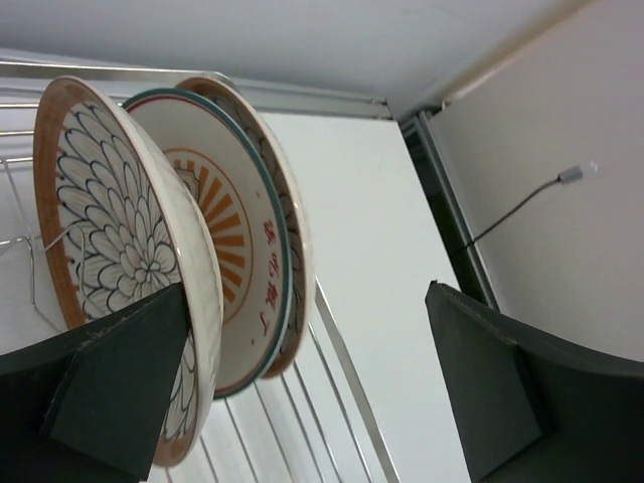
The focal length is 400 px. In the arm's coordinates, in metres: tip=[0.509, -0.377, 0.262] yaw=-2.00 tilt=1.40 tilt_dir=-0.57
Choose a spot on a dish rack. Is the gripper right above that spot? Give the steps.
Dish rack: pixel (305, 425)
Where the gripper would land: (140, 374)
Offset right in the image: about 0.163 m
Offset up in the image: about -0.034 m
Image right, in the arm's axes = (cos(yaw), sin(yaw)) = (cos(-2.00), sin(-2.00)) = (-0.416, -0.909)
Image up, in the arm's axes = (-sin(yaw), cos(yaw)) = (0.909, -0.416)
Move = offset right * image right + offset up * image up = 0.163 * (-0.416, -0.909) + (-0.034) * (0.909, -0.416) = (-0.099, -0.134) m
Goal = tip + move = (0.509, -0.377) + (-0.099, -0.134) = (0.410, -0.511) m
Distance to move = sqrt((-0.099)^2 + (-0.134)^2) = 0.167 m
Lined up (within 0.02 m)? 0.167 >= 0.02, so no
